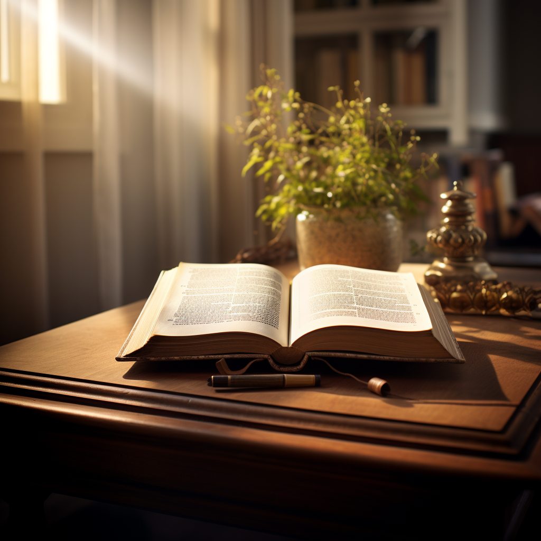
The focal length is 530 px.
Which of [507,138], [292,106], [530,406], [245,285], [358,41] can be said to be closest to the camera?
[530,406]

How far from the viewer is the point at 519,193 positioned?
373 cm

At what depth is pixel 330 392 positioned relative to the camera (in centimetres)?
60

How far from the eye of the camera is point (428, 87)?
2863 millimetres

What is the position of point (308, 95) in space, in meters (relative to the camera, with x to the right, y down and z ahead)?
(0.21, -0.96, 2.91)

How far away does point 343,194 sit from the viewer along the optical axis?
3.64ft

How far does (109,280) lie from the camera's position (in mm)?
1496

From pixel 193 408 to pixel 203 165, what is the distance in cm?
160

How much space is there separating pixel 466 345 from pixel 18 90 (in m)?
1.19

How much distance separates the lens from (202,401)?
1.86 feet

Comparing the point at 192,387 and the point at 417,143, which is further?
the point at 417,143

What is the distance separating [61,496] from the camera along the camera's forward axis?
52.3 inches

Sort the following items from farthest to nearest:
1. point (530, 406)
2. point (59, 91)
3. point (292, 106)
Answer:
point (59, 91)
point (292, 106)
point (530, 406)

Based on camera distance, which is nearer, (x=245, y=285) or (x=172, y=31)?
(x=245, y=285)

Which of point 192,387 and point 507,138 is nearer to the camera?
point 192,387

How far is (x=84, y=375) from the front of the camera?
25.5 inches

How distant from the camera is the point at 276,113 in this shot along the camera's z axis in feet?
4.05

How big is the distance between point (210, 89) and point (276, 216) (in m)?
1.05

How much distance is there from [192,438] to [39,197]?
3.15 feet

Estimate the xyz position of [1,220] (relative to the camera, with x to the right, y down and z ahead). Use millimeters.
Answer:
(-658, -122, 1293)

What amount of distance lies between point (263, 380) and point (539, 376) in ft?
1.11

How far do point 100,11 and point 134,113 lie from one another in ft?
1.09

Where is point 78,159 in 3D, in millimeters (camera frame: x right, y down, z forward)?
(-556, -320, 1528)
